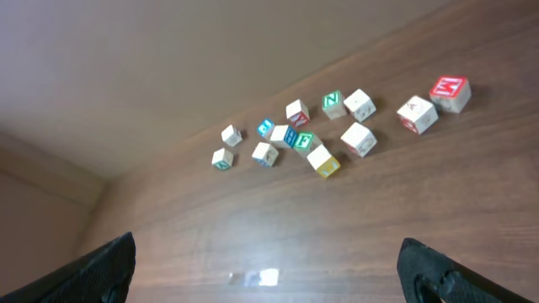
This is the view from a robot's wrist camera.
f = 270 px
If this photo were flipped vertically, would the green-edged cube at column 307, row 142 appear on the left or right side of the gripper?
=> Right
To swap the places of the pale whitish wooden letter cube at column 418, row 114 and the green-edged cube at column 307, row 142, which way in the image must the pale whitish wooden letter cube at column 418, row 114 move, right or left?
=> Left
